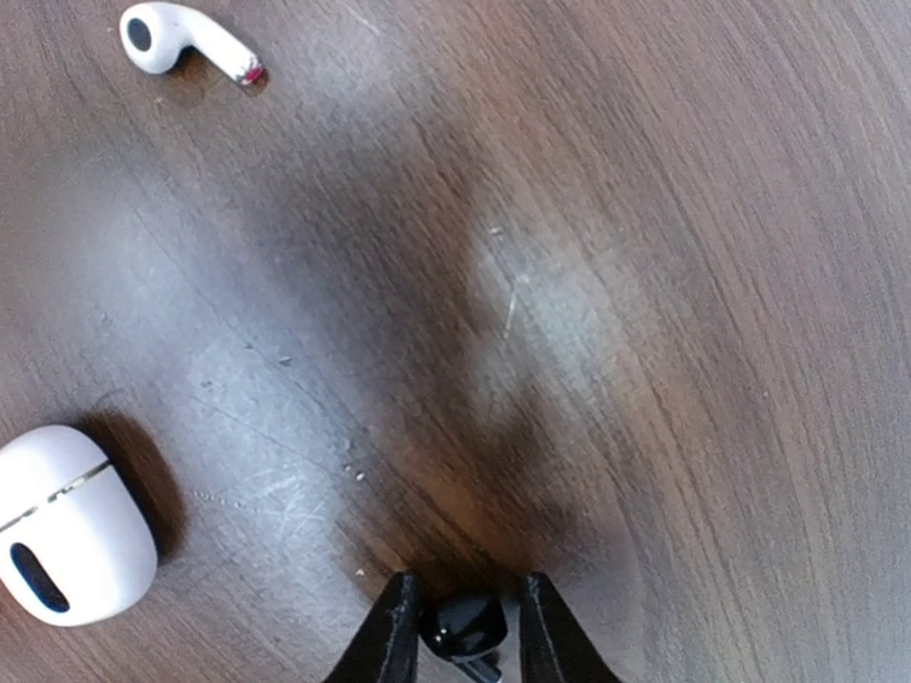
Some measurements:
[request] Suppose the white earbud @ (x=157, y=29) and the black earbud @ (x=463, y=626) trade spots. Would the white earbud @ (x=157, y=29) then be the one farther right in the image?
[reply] yes
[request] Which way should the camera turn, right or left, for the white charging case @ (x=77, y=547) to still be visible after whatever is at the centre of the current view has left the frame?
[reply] left
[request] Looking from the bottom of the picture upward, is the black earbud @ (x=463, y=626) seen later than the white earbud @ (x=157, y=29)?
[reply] no
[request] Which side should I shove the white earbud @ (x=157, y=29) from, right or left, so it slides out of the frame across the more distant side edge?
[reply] left
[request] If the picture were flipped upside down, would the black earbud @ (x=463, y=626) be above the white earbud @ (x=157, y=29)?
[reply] yes
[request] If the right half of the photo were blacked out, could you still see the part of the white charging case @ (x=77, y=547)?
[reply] yes
